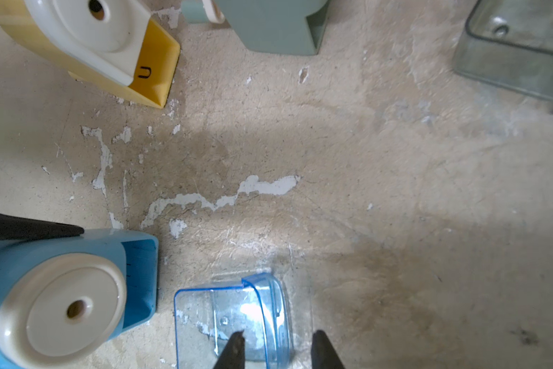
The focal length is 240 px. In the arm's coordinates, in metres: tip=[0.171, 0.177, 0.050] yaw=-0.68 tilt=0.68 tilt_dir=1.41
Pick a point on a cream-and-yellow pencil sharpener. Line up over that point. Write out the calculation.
Cream-and-yellow pencil sharpener: at (100, 36)
Spot straight below the gripper: (305, 312)
Gap right in the image ≈ -0.093 m
Gap up in the image ≈ 0.138 m
Image right, in the arm's axes = (cos(yaw), sin(yaw)) = (cos(-0.68), sin(-0.68)) = (0.778, -0.629)
Image up, in the arm's axes = (-sin(yaw), cos(yaw)) = (0.629, 0.778)
Move = gap right × image right + gap up × image up = -0.093 × (0.778, -0.629) + 0.138 × (0.629, 0.778) = (0.014, 0.166) m
Target = tip + move = (0.171, 0.177) + (0.014, 0.166) = (0.185, 0.343) m
Length of the move = √(0.014² + 0.166²) = 0.167 m
Lined up to begin with (within 0.02 m)? 0.167 ≥ 0.02, so no
